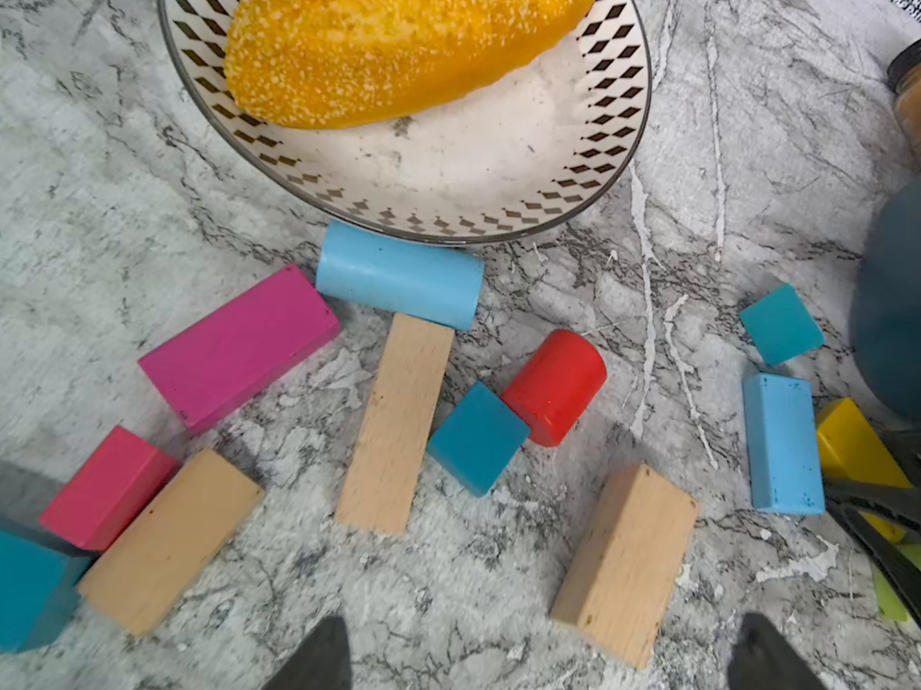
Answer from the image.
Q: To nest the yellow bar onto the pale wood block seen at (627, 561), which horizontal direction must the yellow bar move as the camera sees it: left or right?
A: Left
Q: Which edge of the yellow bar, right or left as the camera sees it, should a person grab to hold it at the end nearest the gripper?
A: Left
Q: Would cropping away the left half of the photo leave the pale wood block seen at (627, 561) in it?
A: Yes
